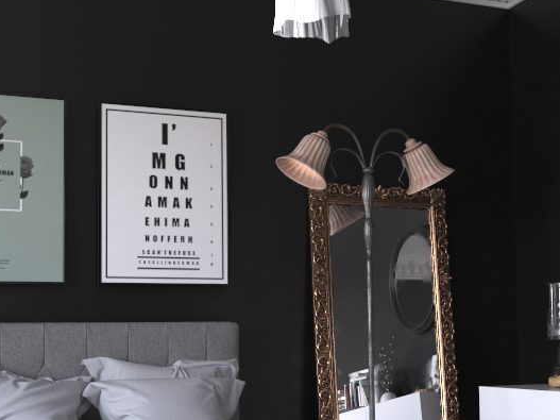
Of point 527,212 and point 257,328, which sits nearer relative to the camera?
point 257,328

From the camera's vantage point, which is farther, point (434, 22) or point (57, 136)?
point (434, 22)

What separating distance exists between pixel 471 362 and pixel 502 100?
1.86 metres

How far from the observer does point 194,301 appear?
225 inches

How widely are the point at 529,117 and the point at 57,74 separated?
3123mm

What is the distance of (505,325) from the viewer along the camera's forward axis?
6425mm

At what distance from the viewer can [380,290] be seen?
6.04 meters

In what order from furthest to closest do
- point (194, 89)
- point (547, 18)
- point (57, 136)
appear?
1. point (547, 18)
2. point (194, 89)
3. point (57, 136)

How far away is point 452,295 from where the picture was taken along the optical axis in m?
6.32

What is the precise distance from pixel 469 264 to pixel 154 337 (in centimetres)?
227

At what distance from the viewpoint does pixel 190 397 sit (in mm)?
4901

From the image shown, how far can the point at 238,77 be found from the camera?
6004mm

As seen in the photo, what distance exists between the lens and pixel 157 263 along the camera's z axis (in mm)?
5613

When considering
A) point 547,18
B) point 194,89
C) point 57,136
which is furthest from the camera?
point 547,18

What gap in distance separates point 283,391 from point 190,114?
5.89 ft

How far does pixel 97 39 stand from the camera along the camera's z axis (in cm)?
573

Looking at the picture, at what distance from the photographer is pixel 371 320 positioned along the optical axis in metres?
5.34

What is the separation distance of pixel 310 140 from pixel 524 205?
1945 mm

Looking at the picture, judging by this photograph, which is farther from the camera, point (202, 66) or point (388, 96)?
point (388, 96)

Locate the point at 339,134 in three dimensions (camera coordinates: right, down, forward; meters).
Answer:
(0.39, -0.49, 6.19)

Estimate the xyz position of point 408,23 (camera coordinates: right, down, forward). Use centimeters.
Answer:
(88, -126, 648)

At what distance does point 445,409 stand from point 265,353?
4.09 feet

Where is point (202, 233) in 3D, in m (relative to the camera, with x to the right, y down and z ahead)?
(-0.47, 0.14, 5.73)
